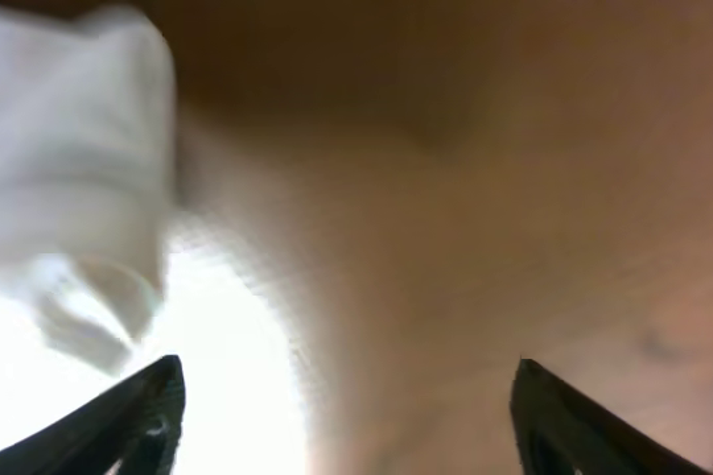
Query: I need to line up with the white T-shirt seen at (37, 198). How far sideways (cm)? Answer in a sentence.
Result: It comes to 8.8 cm to the left.
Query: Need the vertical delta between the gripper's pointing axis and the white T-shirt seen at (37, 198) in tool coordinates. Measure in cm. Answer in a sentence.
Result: Nudge it 3.1 cm up.
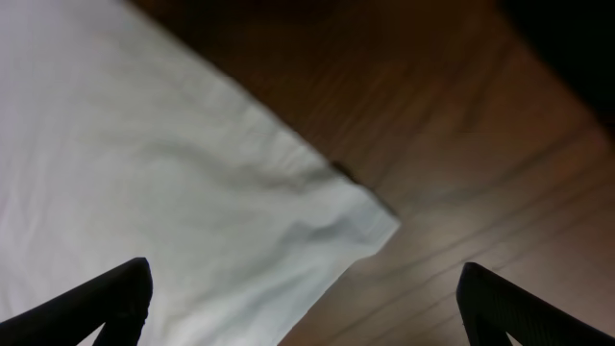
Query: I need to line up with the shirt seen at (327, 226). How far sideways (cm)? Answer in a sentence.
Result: It comes to 1.4 cm to the right.
